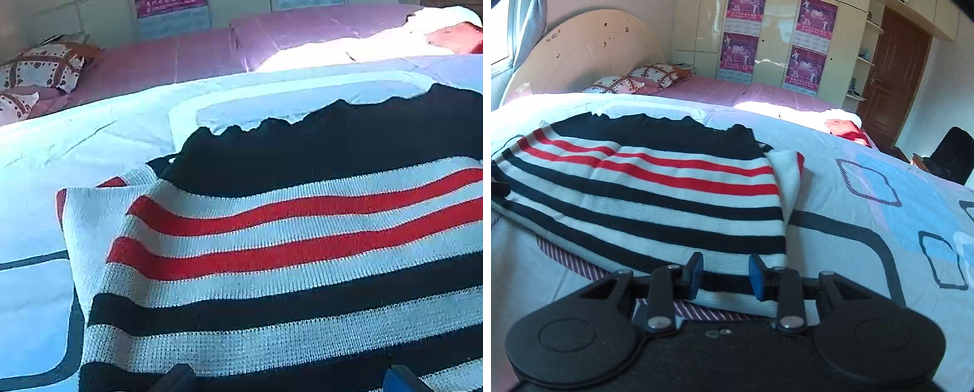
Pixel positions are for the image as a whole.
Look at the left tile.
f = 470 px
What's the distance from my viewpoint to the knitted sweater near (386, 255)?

20.9 cm

